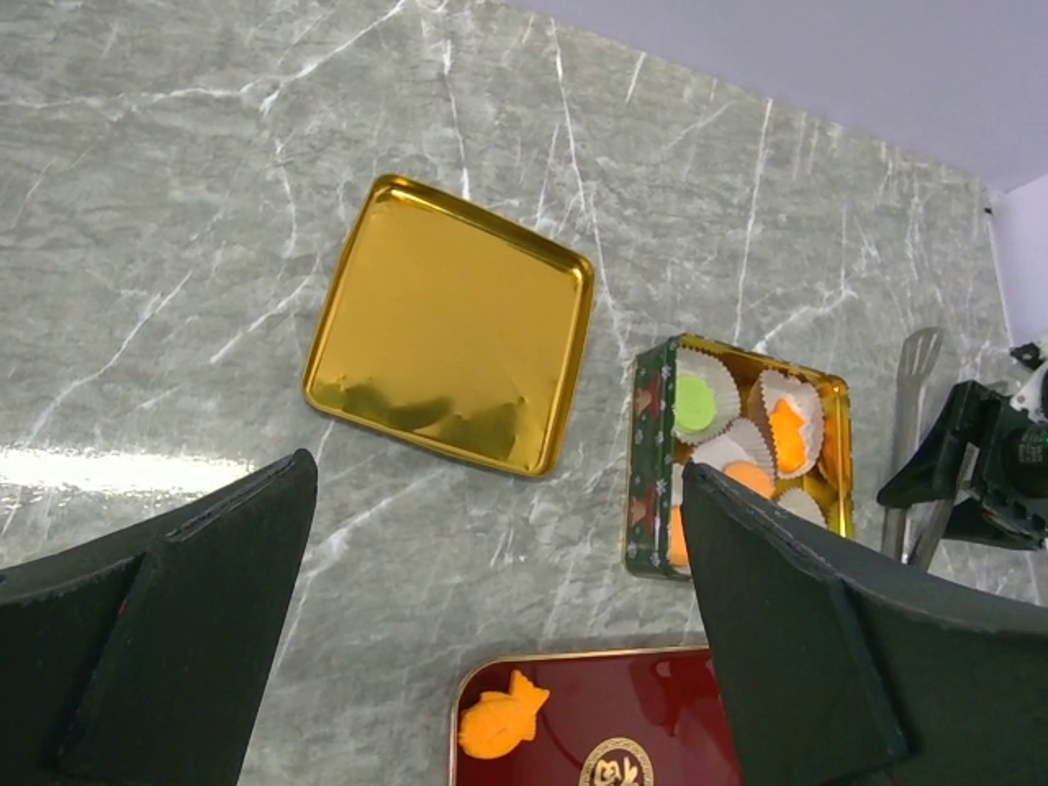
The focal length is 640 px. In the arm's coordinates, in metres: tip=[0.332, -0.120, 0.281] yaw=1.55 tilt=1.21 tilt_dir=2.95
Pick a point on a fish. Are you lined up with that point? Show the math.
Fish: pixel (496, 724)
Going straight down, the gripper lands at: (329, 542)
Offset right in the image ≈ 0.104 m
Offset up in the image ≈ -0.103 m
Image right, in the arm's axes = (cos(yaw), sin(yaw)) = (cos(1.55), sin(1.55)) = (0.021, 1.000)
Image up, in the arm's axes = (-sin(yaw), cos(yaw)) = (-1.000, 0.021)
Move = offset right * image right + offset up * image up = 0.104 * (0.021, 1.000) + (-0.103) * (-1.000, 0.021) = (0.105, 0.102) m
New position = tip + move = (0.332, -0.120) + (0.105, 0.102) = (0.437, -0.018) m
Length of the move = sqrt(0.105^2 + 0.102^2) = 0.146 m
Lined up (within 0.02 m)? 0.146 >= 0.02, so no
